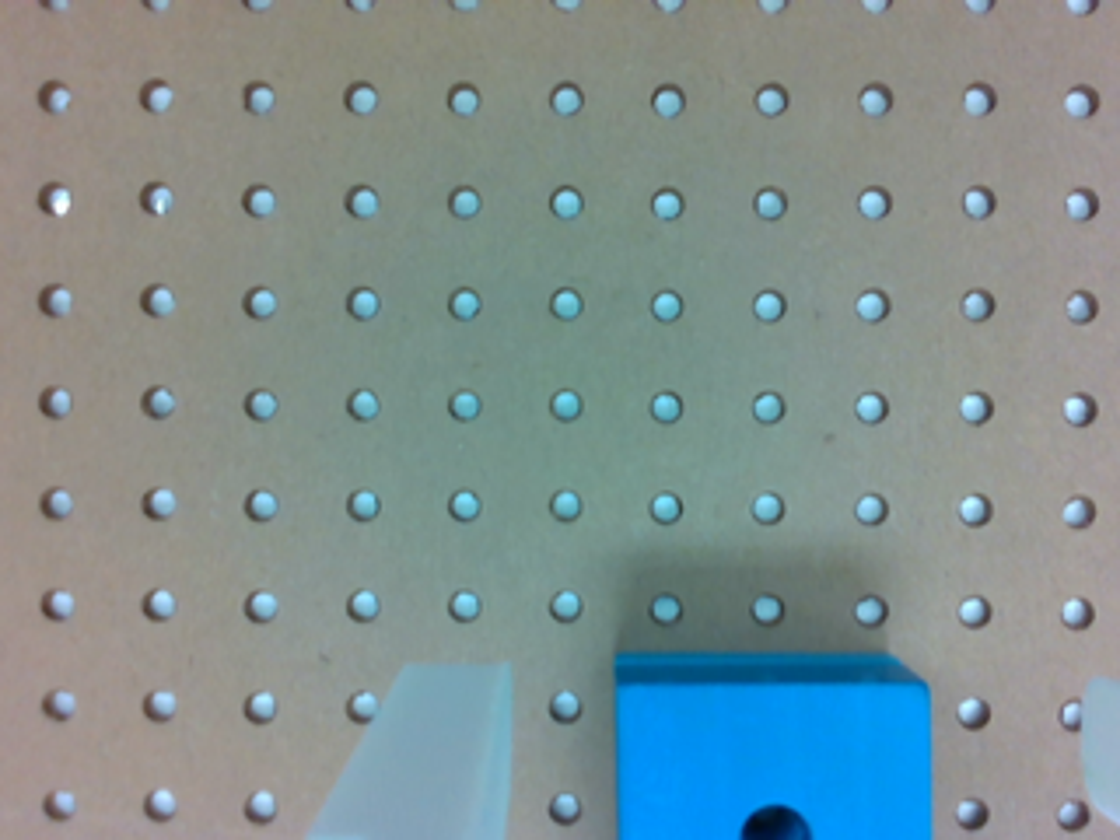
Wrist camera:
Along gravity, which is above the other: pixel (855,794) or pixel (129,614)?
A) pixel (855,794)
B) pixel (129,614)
A
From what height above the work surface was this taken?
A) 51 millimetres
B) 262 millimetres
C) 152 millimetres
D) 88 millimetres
B
